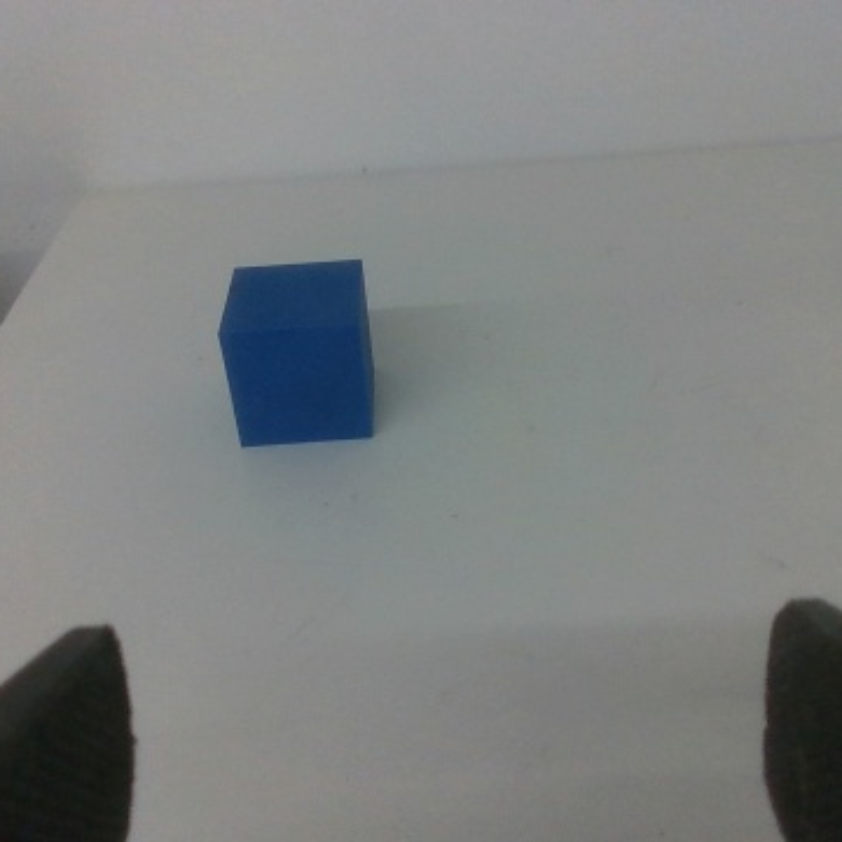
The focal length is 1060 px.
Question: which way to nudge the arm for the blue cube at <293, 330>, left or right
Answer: left

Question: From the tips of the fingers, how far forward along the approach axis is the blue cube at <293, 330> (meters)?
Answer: 0.253

